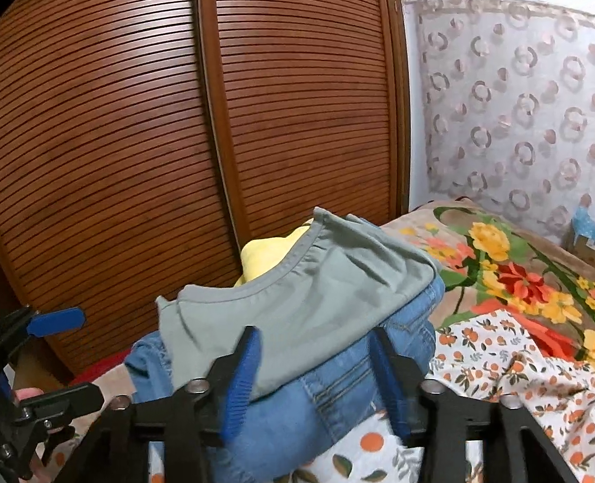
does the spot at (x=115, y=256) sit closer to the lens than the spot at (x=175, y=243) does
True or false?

true

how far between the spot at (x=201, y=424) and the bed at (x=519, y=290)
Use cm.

93.7 cm

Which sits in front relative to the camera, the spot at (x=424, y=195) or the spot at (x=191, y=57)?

the spot at (x=191, y=57)

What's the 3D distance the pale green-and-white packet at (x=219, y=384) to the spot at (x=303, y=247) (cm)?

I can't find the pale green-and-white packet in this picture.

